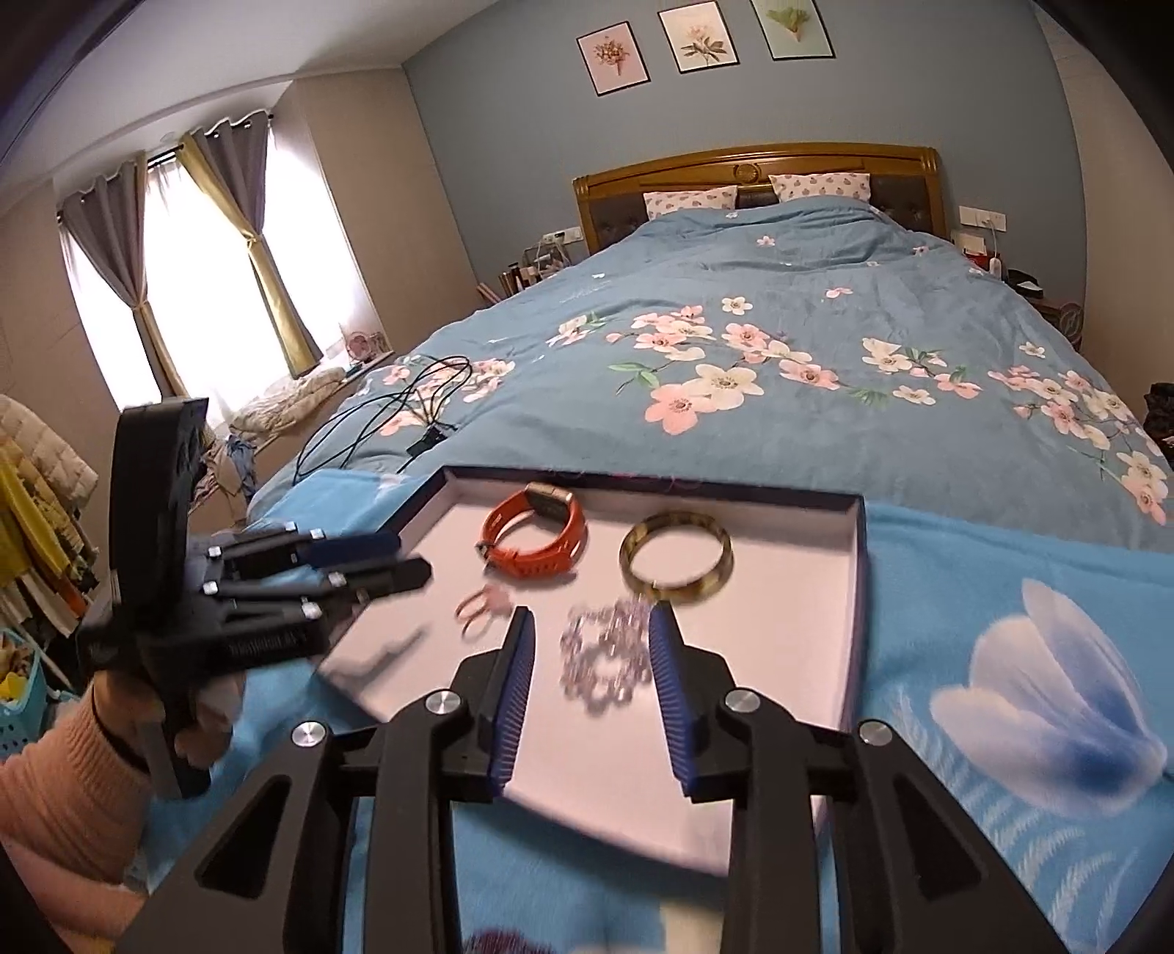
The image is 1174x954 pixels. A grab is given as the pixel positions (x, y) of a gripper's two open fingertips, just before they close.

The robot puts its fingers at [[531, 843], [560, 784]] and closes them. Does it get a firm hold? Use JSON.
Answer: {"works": true}

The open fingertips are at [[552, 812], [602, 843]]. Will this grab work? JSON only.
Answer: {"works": false, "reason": "too_narrow"}

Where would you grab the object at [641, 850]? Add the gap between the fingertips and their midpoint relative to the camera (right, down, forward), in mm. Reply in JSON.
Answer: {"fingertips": [[562, 853], [590, 801]], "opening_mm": 25, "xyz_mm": [-5, 123, 142]}

